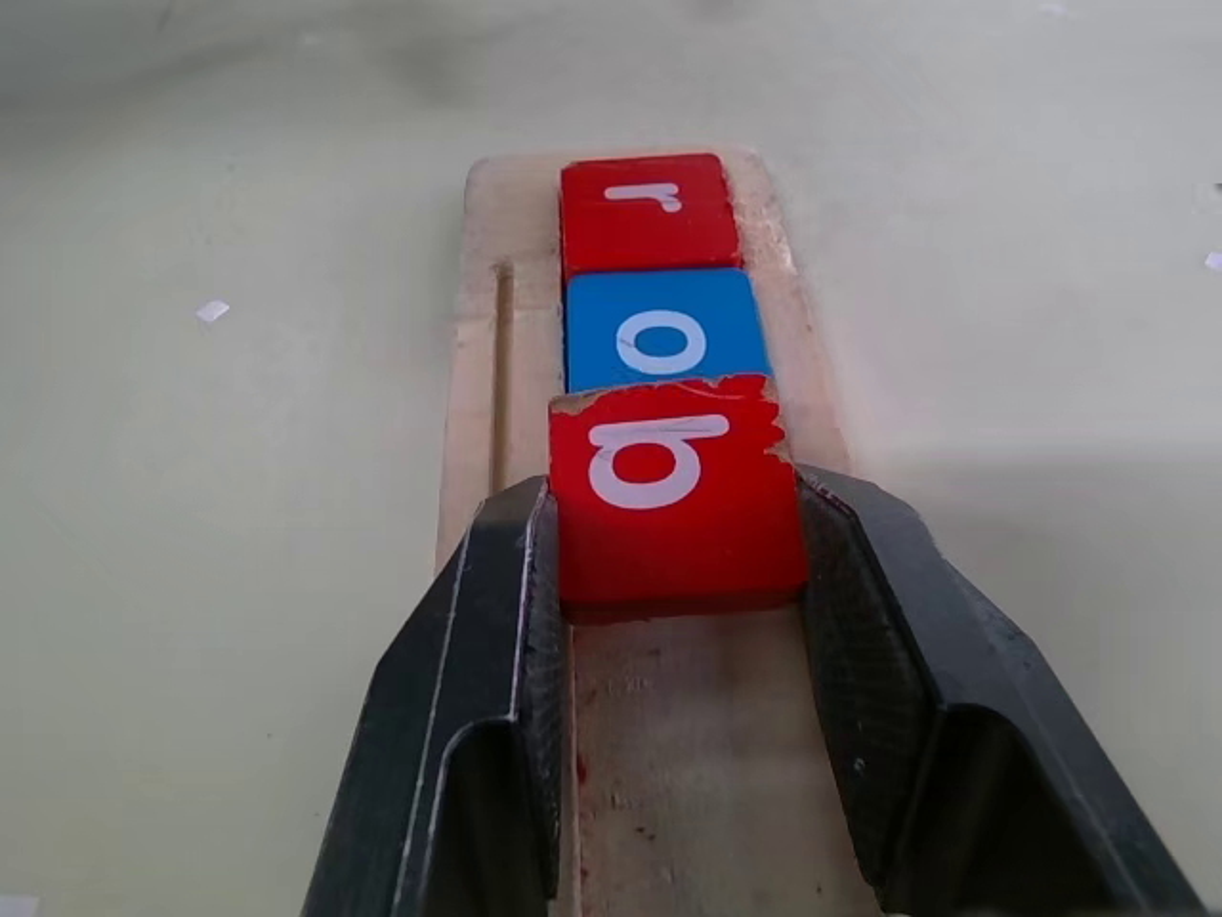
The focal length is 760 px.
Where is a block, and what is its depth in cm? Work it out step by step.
Location: (673, 472)
Edge pixels: (558, 509), (796, 487)
Size in the image = sqrt((796 - 558)^2 + (509 - 487)^2) = 239 px
Actual size: about 2.9 cm
Depth = focal length * actual size / size in the image = 760 * 2.9 / 239 = 9.2 cm
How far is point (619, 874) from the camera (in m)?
0.084
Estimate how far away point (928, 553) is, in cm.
7.1
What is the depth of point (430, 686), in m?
0.061
